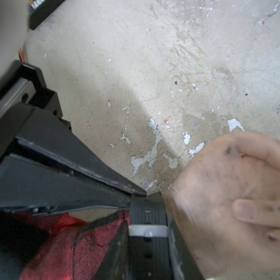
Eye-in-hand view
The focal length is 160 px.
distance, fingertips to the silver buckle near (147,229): 0.4 in.
